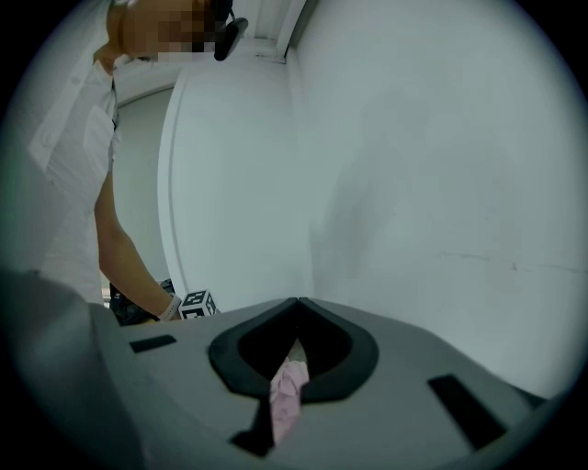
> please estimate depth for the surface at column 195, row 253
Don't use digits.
Seventy-nine centimetres.
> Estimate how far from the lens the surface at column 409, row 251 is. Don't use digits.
Thirty-five centimetres.
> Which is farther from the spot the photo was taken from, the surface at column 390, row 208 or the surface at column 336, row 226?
The surface at column 336, row 226.
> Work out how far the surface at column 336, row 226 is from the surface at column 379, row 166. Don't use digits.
Thirty-five centimetres.
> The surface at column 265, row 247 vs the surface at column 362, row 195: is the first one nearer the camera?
No.
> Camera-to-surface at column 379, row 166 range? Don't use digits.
Forty centimetres.
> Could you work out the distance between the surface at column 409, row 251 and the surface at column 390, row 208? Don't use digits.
Fifteen centimetres.
